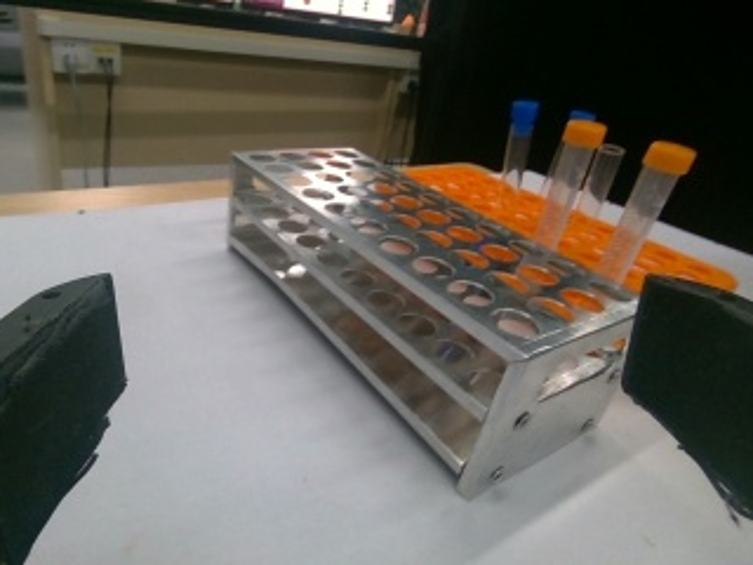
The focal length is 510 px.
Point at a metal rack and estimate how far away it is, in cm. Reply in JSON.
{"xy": [420, 293], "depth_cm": 21.3}
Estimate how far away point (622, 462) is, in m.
0.24
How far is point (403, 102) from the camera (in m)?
1.90
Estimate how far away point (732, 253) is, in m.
0.53
